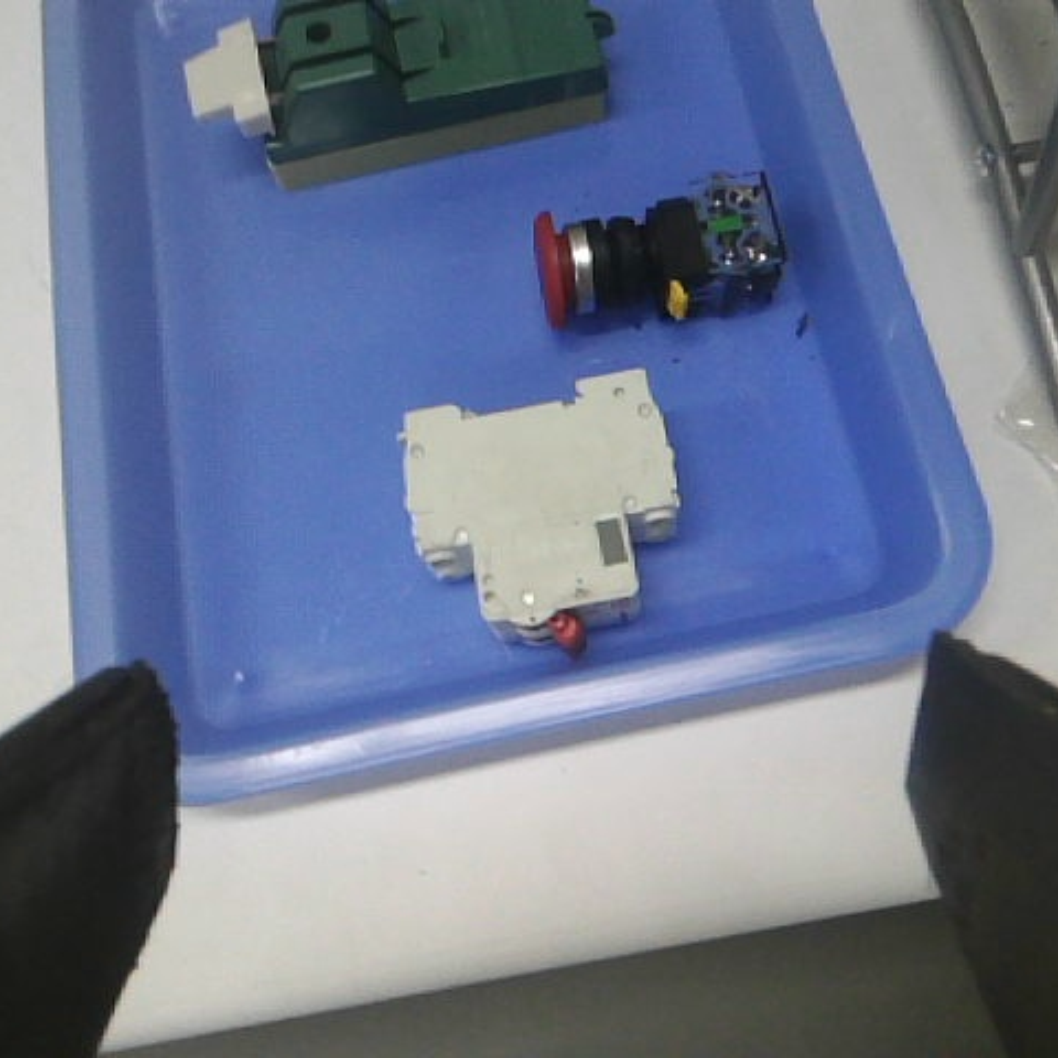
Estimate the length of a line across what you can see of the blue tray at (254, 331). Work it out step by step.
Real size ≈ 26.6 cm
Edge pixels: (63, 404), (928, 354)
Apparent size = √((928 − 63)² + (404 − 354)²) = 866 px
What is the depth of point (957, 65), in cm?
36.1
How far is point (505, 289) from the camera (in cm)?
37.2
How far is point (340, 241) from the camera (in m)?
0.384
